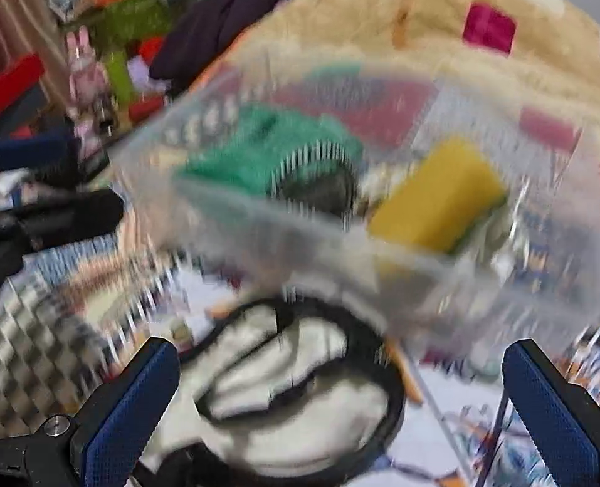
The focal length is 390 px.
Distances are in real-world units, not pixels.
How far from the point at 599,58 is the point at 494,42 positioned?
0.207 metres

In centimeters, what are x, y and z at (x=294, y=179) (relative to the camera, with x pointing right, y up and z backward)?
(-0.3, 3.5, -21.0)

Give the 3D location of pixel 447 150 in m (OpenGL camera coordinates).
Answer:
(0.063, 0.040, -0.155)

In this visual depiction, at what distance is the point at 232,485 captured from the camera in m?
0.126

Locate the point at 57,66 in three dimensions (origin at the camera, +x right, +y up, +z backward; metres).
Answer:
(-1.151, 0.801, -1.406)

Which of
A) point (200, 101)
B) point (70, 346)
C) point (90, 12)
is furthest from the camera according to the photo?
point (90, 12)

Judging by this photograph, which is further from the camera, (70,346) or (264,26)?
(264,26)

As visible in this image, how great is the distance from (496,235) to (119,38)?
164.1 cm

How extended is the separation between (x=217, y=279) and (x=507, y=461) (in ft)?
0.631

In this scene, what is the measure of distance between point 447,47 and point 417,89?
1.160 feet

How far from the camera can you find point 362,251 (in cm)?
14.9

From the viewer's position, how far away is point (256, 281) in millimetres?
225

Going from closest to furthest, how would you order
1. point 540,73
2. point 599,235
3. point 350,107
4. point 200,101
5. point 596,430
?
1. point 596,430
2. point 599,235
3. point 200,101
4. point 350,107
5. point 540,73

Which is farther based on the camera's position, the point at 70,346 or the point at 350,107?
the point at 350,107

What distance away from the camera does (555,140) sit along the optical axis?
0.696ft

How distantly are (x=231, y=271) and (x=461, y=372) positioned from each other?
5.66 inches

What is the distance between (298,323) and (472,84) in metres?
0.432

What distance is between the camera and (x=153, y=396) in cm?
9.1

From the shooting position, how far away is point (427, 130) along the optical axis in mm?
264

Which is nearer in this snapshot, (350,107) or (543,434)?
(543,434)

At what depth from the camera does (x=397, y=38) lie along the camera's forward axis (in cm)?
55.5

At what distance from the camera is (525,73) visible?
0.463 meters

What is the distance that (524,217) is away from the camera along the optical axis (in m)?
0.238
